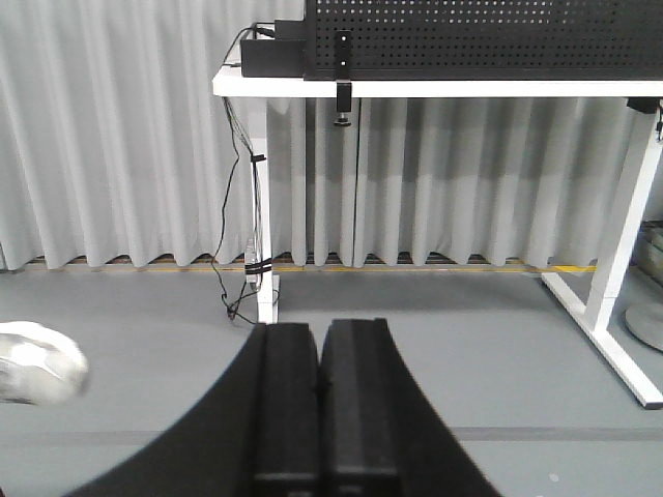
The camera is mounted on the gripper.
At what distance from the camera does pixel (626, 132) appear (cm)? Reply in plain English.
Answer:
The image puts pixel (626, 132) at a depth of 179 cm.
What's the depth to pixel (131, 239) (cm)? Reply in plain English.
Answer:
Measured from the camera, pixel (131, 239) is 191 cm away.
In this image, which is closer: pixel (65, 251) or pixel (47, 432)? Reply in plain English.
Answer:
Weighing pixel (65, 251) against pixel (47, 432) for camera distance, the nearer is pixel (47, 432).
